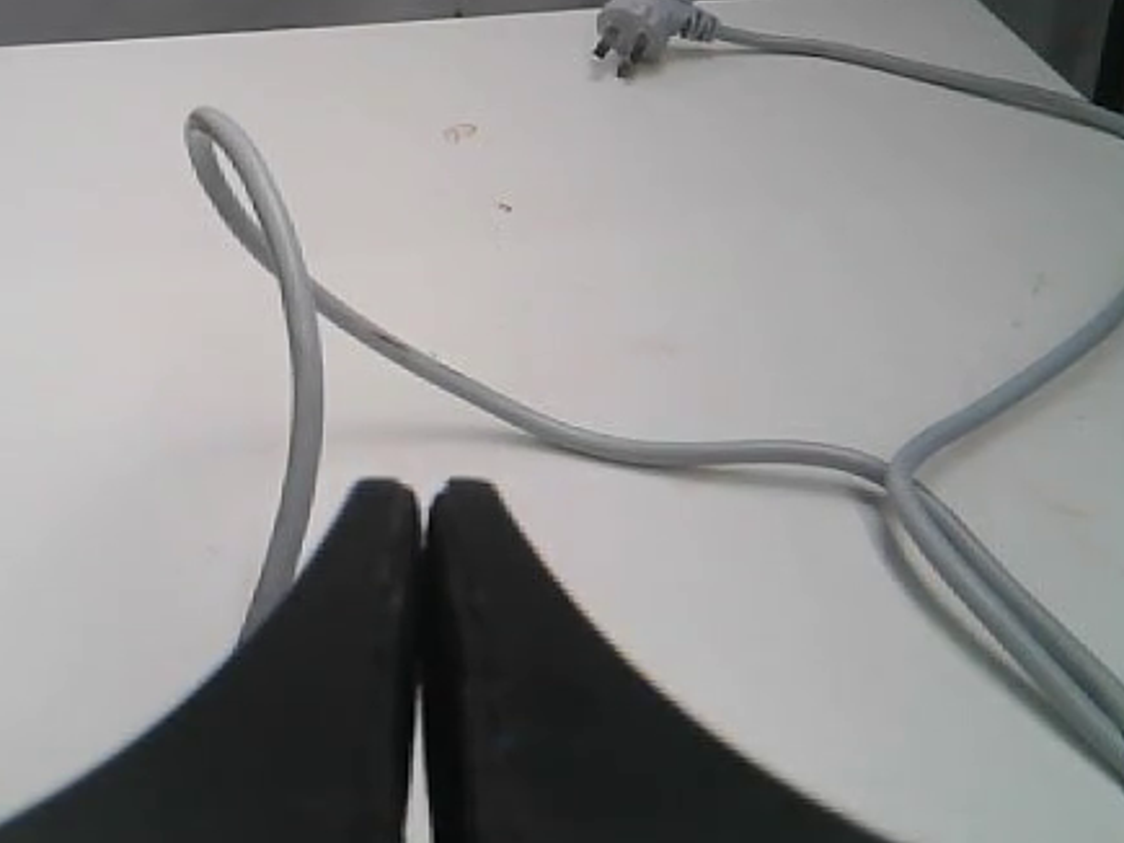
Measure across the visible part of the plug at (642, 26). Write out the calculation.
Physical size ≈ 5.7 cm
Opposite edges: (592, 49), (697, 3)
Size in the image = √((697 - 592)² + (49 - 3)²) = 115 px
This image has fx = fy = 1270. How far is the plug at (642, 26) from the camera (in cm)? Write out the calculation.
Depth = focal length × physical size / size in the image = 1270 × 5.7 / 115 = 62.9 cm
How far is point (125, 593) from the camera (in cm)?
35.9
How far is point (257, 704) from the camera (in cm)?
7.6
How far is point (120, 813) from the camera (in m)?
0.062
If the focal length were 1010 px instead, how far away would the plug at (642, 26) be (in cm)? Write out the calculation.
Depth = focal length × physical size / size in the image = 1010 × 5.7 / 115 = 50.1 cm
